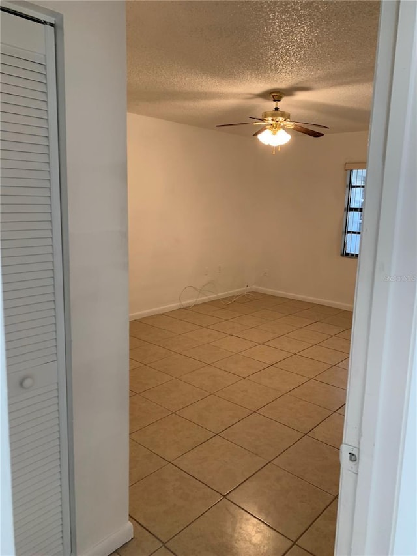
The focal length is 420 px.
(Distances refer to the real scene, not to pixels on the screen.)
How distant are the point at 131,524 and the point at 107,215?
134cm

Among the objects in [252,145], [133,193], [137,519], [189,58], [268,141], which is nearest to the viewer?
[137,519]

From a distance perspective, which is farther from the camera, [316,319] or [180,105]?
[316,319]

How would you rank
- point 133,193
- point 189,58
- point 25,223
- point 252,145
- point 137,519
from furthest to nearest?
1. point 252,145
2. point 133,193
3. point 189,58
4. point 137,519
5. point 25,223

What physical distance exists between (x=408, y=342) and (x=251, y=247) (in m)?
5.94

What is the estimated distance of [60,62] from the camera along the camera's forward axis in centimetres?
132

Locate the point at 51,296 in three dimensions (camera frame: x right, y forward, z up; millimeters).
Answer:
(-535, 1434, -64)

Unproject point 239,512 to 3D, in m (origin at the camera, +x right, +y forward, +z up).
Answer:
(0.15, 2.02, -1.12)

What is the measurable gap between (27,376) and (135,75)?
257 centimetres

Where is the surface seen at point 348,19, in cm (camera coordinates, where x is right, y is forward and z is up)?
(71, 214, 132)

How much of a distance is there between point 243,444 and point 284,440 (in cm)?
27

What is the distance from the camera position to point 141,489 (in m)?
2.16

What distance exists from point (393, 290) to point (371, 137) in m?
0.25

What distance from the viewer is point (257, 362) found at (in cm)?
386

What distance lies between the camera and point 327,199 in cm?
575

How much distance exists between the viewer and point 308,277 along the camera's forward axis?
6117 mm

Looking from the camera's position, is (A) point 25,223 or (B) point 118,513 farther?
(B) point 118,513

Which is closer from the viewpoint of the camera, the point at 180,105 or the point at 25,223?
the point at 25,223

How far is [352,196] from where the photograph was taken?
557 cm

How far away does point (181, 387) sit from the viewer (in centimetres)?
330

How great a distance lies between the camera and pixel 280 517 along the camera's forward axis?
1994 mm

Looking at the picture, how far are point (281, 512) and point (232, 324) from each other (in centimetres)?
299

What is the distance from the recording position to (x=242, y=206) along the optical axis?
6.29 m
